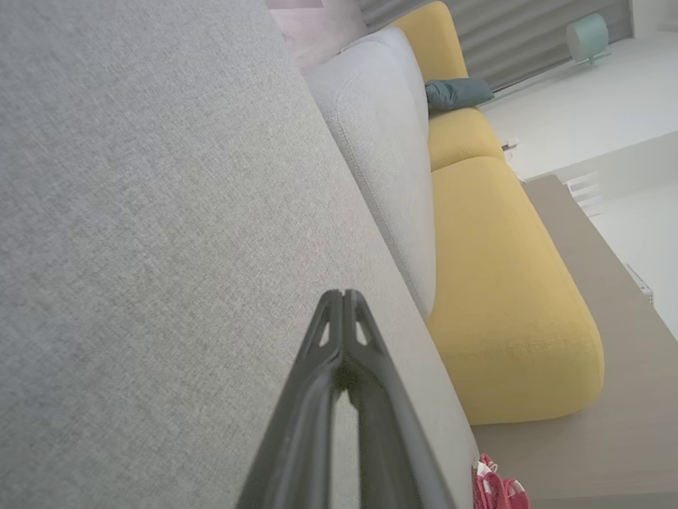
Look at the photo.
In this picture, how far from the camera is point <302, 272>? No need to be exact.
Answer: Depth: 0.25 m.
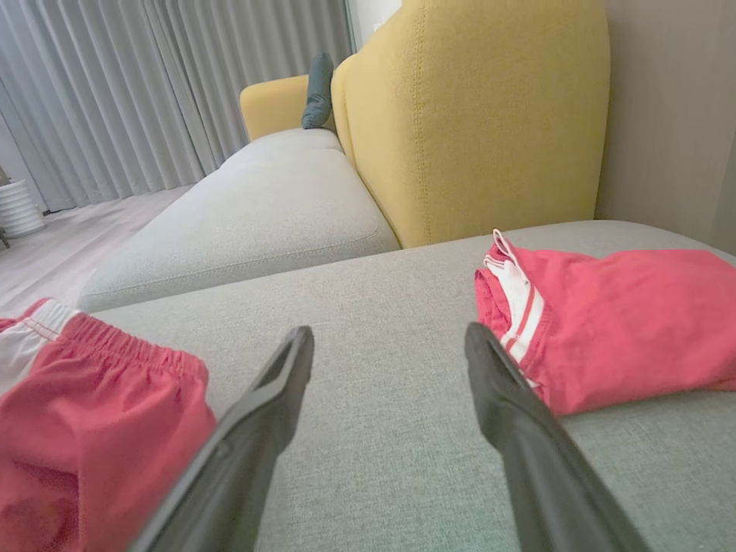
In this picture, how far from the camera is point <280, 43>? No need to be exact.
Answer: Depth: 3.32 m.
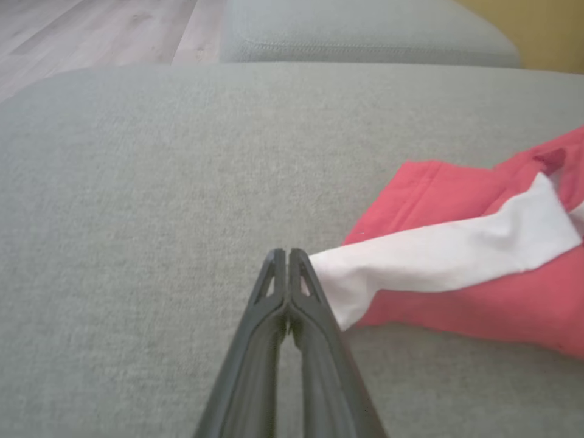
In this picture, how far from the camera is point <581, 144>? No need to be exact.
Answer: Depth: 0.13 m.
